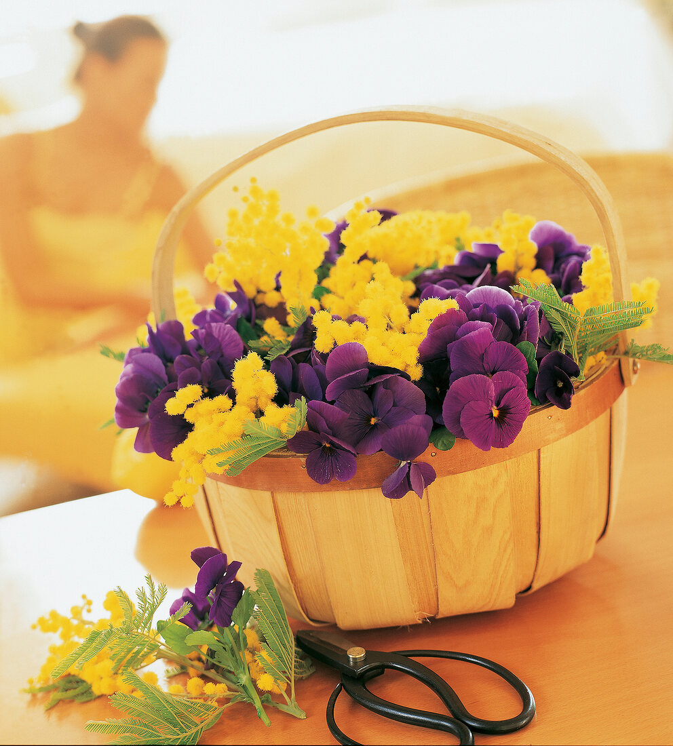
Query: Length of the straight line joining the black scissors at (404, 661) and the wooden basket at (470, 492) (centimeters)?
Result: The distance of the black scissors at (404, 661) from the wooden basket at (470, 492) is about 10.3 centimeters.
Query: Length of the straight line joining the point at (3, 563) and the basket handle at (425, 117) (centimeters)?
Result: The distance of the point at (3, 563) from the basket handle at (425, 117) is about 48.4 centimeters.
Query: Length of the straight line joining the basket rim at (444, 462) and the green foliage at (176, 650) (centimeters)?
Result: The distance of the basket rim at (444, 462) from the green foliage at (176, 650) is about 18.8 centimeters.
